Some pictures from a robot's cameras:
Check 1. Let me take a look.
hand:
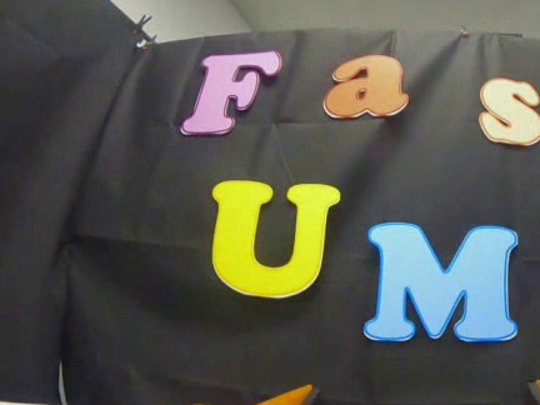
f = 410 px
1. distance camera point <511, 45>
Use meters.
1.075 meters
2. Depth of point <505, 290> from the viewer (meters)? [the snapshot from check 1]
0.777 meters
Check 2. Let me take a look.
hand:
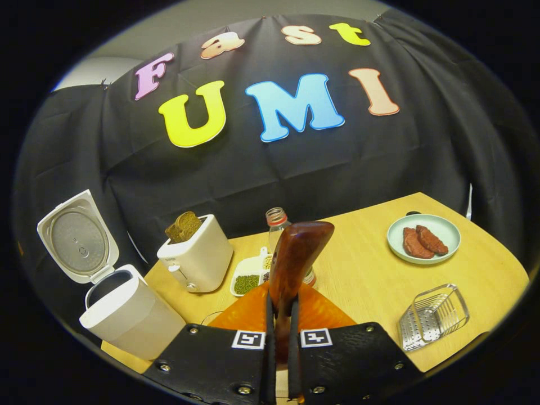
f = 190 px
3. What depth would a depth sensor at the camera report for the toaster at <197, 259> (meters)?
0.400 meters
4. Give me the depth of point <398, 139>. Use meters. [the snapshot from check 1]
1.015 meters
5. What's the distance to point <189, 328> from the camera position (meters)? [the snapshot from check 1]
0.977 meters
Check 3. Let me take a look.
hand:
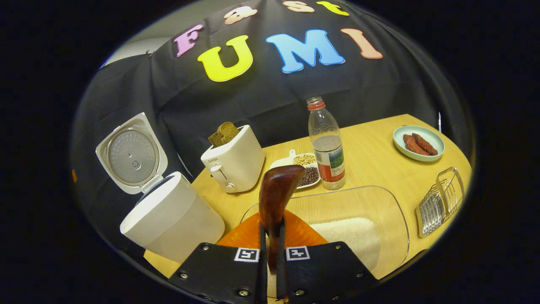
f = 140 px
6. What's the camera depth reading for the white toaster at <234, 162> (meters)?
0.357 meters
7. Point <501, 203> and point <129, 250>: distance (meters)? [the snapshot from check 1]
0.988 meters
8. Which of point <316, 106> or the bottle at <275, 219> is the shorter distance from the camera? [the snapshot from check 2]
the bottle at <275, 219>
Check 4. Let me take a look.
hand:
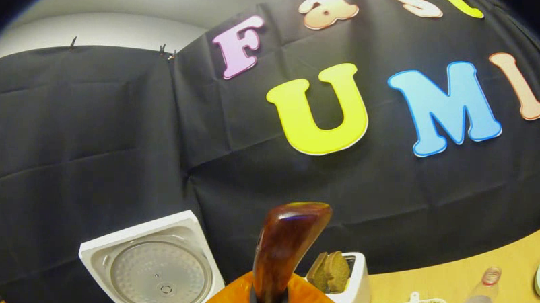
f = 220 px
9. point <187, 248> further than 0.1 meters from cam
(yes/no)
yes
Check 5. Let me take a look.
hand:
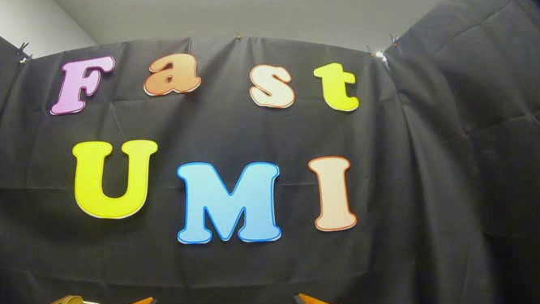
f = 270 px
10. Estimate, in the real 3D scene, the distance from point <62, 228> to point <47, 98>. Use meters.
0.632 meters
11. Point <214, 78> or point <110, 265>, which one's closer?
point <110, 265>
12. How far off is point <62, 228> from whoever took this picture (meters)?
0.668 meters
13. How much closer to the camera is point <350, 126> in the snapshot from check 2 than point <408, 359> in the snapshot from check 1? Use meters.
0.169 meters
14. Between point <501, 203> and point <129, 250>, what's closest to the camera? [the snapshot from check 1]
point <501, 203>
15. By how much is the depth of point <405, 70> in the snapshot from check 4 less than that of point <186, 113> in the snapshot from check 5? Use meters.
0.380 meters
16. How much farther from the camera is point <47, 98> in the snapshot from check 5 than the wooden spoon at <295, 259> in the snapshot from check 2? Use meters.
0.698 meters
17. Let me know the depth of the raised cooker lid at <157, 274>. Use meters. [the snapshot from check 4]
0.285 meters
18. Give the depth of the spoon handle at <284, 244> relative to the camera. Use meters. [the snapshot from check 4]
0.081 meters
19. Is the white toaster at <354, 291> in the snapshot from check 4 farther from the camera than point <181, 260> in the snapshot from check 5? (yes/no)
no
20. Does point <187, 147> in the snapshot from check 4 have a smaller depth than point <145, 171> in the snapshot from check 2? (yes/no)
no
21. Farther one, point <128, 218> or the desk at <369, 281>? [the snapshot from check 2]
point <128, 218>
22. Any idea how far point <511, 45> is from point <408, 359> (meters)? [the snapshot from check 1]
1.155 meters
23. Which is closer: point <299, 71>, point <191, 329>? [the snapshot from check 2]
point <191, 329>
